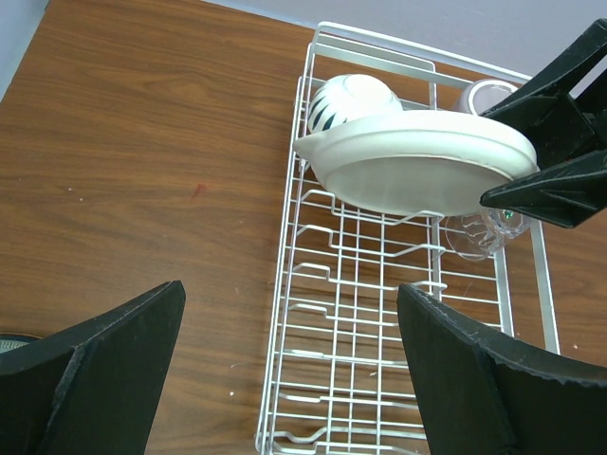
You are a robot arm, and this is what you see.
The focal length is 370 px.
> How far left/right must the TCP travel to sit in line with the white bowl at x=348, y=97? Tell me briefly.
Best guess: 5.0 cm to the right.
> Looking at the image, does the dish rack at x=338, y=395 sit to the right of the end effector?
Yep
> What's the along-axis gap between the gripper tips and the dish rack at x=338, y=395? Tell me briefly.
4.7 cm from the fingertips.
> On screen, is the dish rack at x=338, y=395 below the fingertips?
Yep.
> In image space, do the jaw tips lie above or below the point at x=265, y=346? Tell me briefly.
In the frame, the jaw tips are above the point at x=265, y=346.
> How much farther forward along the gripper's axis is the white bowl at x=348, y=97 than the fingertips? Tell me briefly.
About 27.7 cm, forward only.
